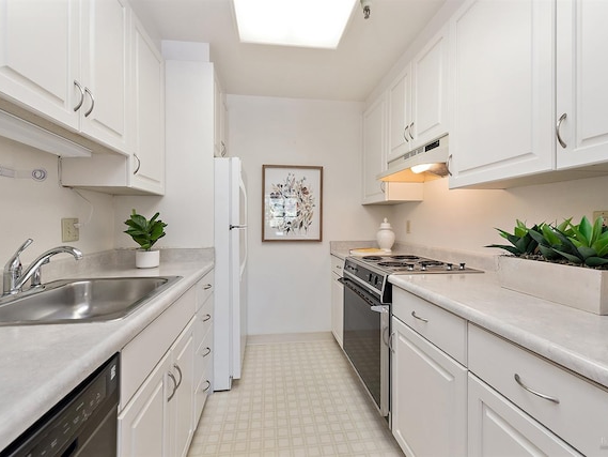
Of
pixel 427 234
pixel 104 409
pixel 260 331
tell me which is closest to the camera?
pixel 104 409

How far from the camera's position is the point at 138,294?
1.32 metres

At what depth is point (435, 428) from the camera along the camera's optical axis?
1099 millimetres

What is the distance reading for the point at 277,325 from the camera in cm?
284

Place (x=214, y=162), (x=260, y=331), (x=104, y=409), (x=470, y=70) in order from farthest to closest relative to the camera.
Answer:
(x=260, y=331)
(x=214, y=162)
(x=470, y=70)
(x=104, y=409)

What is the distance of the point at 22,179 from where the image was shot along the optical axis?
115 cm

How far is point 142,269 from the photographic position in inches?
65.8

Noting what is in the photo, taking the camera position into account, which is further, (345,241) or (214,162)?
(345,241)

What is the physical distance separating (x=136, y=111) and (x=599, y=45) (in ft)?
6.20

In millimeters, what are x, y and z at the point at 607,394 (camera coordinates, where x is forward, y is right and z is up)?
(568, 585, -321)

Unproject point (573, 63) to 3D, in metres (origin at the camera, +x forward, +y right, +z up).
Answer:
(0.94, 0.86, 0.53)

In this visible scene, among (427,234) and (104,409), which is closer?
(104,409)

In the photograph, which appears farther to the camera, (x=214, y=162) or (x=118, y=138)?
(x=214, y=162)

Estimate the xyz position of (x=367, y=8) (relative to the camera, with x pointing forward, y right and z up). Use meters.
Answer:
(1.52, 0.33, 1.17)

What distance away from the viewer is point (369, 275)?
1730mm

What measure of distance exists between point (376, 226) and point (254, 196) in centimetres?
130

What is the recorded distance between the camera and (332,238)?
2942mm

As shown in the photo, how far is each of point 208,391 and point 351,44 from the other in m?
2.57

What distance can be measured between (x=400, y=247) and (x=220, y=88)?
7.11 ft

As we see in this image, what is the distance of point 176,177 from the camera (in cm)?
194

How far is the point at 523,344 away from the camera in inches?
28.2

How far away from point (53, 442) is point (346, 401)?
1762 mm

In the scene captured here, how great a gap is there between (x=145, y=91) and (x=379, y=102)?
71.8 inches
